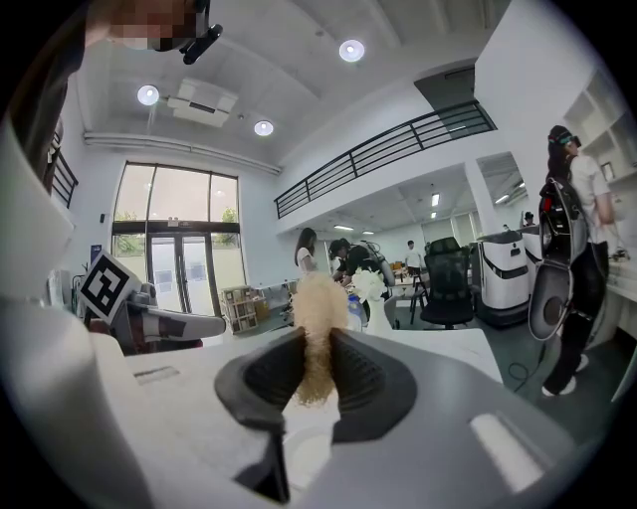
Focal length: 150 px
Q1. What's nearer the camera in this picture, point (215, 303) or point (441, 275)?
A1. point (441, 275)

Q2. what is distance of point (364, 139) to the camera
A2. roughly 3.03 m

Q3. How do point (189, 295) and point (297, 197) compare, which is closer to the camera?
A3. point (189, 295)

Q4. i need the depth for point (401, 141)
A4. roughly 2.56 m

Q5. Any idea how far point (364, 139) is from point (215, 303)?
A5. roughly 5.51 m

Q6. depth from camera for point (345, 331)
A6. roughly 0.10 m

